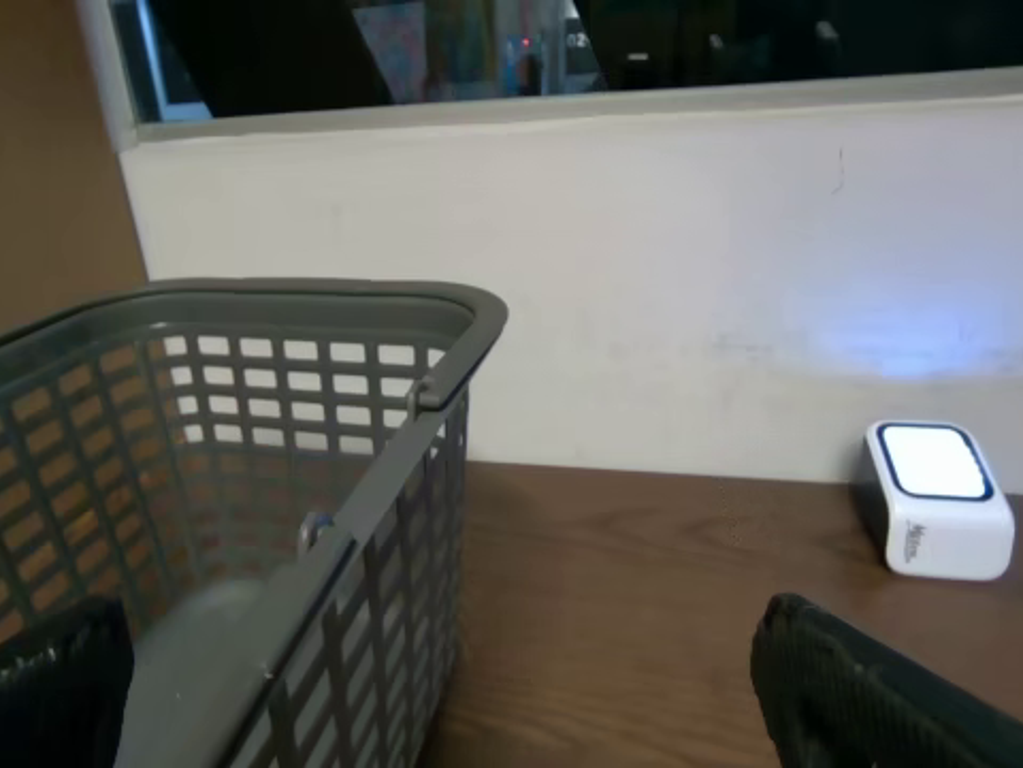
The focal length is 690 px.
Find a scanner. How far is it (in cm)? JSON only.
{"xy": [936, 502], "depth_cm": 55.3}
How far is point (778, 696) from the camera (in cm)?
8.8
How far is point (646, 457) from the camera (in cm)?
73.5
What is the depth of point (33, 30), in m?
0.62
